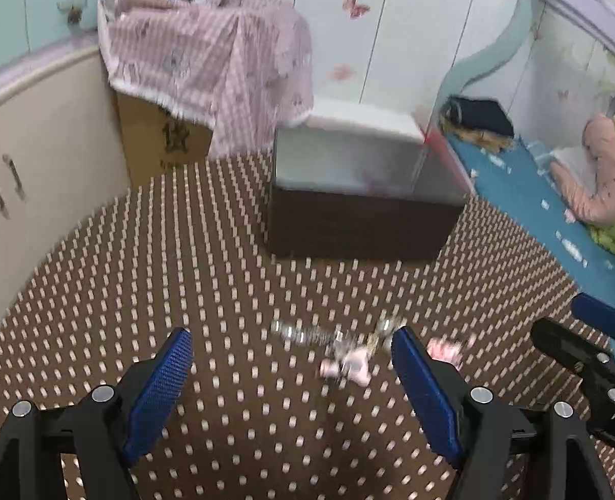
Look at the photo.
The camera is separated from the dark metal box @ (359, 208) by 0.21 m.
The point at (398, 47) and the cardboard box @ (162, 139) sit about 1.15 m from each other.
For the cardboard box @ (162, 139) versus the point at (413, 29), closer to the camera is the cardboard box @ (162, 139).
The additional distance from the camera to the point at (398, 47), beyond the point at (317, 297), is 1.01 m.
Seen from the camera, the brown polka-dot table @ (191, 264) lies at a depth of 0.23 m.
Seen from the camera, the point at (548, 197) lies at a depth of 1.06 m.
